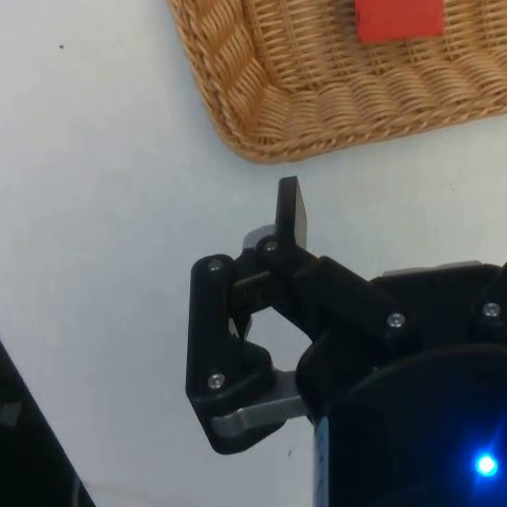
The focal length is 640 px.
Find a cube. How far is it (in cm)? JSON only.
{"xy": [397, 17], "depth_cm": 36.7}
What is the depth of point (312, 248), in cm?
51.5
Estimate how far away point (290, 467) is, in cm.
63.9
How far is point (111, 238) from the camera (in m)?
0.518
